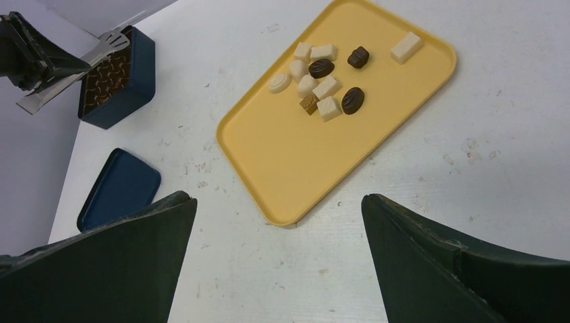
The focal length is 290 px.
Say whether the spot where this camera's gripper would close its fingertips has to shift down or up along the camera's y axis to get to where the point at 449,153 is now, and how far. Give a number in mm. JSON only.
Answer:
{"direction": "up", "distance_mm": 27}

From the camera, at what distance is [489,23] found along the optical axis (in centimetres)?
33.1

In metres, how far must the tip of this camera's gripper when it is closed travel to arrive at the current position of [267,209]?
0.26

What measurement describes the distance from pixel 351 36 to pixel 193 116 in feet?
1.01

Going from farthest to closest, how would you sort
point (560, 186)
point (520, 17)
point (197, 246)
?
1. point (197, 246)
2. point (520, 17)
3. point (560, 186)

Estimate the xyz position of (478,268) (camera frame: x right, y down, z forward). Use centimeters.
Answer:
(4.3, 2.3, 6.3)

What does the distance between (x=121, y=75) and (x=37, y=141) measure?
0.30 meters

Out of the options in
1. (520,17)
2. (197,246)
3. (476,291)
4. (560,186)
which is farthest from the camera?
(197,246)

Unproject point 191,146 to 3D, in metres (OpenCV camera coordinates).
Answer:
(-0.162, -0.026, 0.520)

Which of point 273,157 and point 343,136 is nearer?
point 343,136

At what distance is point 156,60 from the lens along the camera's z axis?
2.192 feet

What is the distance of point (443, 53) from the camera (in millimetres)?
343

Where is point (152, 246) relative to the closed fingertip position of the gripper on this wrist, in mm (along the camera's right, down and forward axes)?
(-43, 12, -46)

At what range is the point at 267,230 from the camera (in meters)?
0.39

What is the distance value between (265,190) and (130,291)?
325 millimetres

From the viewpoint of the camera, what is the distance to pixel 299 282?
1.151ft

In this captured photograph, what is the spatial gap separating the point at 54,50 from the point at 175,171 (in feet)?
0.90

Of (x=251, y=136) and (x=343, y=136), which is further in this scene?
(x=251, y=136)

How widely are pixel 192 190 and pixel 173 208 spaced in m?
0.38

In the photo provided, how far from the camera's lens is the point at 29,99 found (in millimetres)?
440

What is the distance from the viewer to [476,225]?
0.28 m

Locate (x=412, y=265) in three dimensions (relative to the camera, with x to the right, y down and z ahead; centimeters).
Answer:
(4.2, 3.4, 9.5)

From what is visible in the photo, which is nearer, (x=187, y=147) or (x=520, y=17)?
(x=520, y=17)

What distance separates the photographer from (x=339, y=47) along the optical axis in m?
0.42

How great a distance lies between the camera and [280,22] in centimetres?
50.2

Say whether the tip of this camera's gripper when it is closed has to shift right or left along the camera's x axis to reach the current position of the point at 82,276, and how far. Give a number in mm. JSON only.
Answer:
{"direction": "left", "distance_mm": 44}

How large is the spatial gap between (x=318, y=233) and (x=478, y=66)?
0.26 meters
